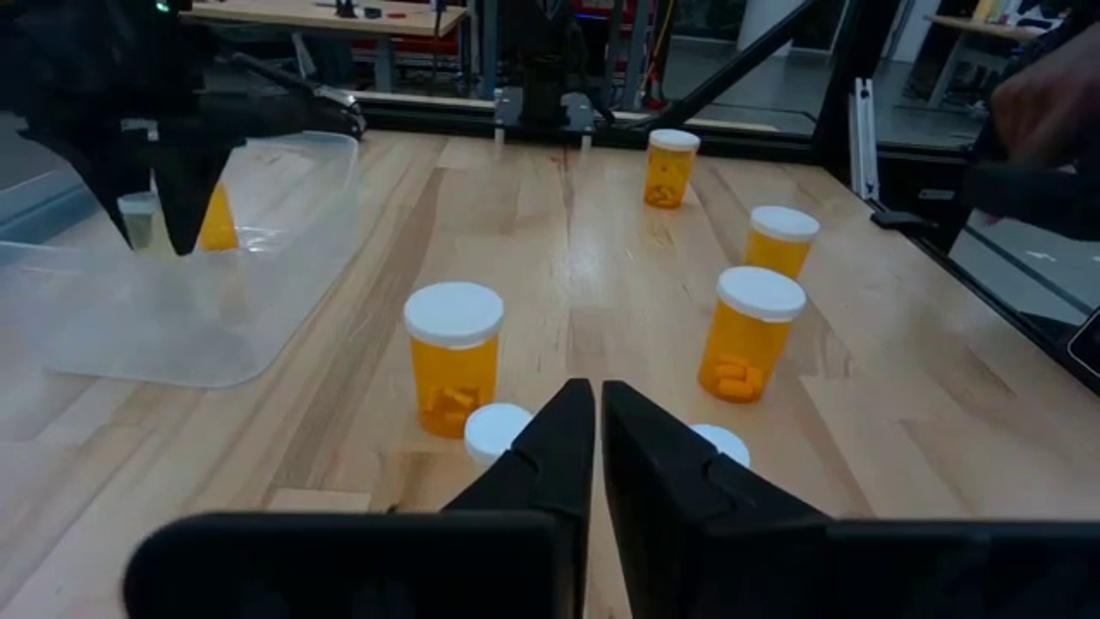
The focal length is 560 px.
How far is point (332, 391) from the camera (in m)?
0.307
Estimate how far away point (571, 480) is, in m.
0.067
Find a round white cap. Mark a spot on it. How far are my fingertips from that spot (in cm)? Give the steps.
Where the fingertips would meet: at (605, 412), depth ≈ 11.0 cm
Round white cap: at (499, 420), depth ≈ 21.2 cm
Forward = object depth - fingertip depth = 21.2 - 11.0 = 10.2 cm
Right of the fingertips ≈ -3.1 cm
Down from the fingertips ≈ 2.1 cm
Total distance = √(forward² + right² + down²) = √(10.2² + (-3.1)² + 2.1²) = 10.9 cm
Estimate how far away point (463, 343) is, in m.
0.249
